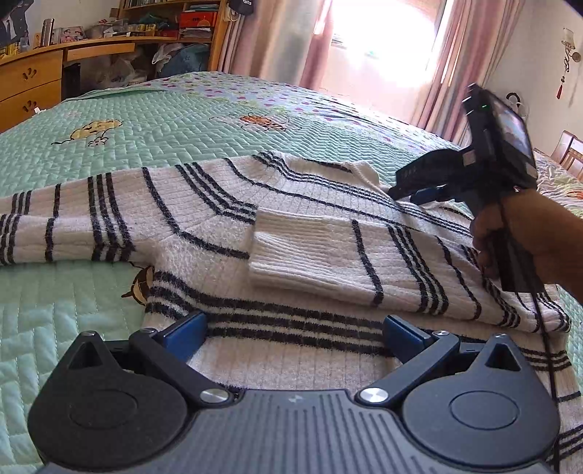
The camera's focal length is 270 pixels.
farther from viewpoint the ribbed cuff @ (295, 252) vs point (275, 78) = point (275, 78)
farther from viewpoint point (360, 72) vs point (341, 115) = point (360, 72)
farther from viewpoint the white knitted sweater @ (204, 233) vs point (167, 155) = point (167, 155)
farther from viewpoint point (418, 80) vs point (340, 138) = point (418, 80)
